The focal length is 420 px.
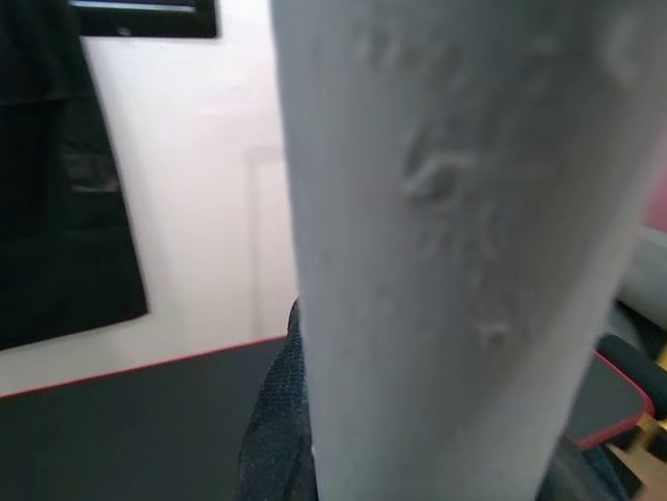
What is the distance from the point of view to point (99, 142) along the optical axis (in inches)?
26.18

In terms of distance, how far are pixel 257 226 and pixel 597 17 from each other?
89.9 cm

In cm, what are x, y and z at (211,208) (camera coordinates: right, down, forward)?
(-24.2, -8.4, 84.2)

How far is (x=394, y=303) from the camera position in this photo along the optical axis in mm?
49

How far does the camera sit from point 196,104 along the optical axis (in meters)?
0.734

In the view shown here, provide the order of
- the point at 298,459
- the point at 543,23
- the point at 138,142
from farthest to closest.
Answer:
the point at 138,142 → the point at 298,459 → the point at 543,23

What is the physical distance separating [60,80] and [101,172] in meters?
0.148

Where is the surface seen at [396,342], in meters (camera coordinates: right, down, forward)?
(0.007, 0.011, 0.050)

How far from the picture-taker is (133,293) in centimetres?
81.8

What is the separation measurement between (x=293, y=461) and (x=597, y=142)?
5.8 cm

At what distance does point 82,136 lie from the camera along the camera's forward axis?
0.637 metres

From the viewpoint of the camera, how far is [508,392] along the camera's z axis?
0.051 m

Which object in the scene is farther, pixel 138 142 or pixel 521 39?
pixel 138 142

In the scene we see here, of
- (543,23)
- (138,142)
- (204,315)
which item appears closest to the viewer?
(543,23)

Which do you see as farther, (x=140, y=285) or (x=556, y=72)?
(x=140, y=285)

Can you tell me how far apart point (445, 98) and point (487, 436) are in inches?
1.62

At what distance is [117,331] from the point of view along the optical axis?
85.2cm

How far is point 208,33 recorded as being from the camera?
697 mm

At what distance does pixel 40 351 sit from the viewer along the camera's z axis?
31.20 inches

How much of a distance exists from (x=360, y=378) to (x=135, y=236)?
0.820 m

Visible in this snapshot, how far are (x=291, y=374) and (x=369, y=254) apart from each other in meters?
0.034

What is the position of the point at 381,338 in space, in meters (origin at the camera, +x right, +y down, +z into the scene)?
(0.006, 0.011, 0.051)

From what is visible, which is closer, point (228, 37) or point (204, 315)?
point (228, 37)
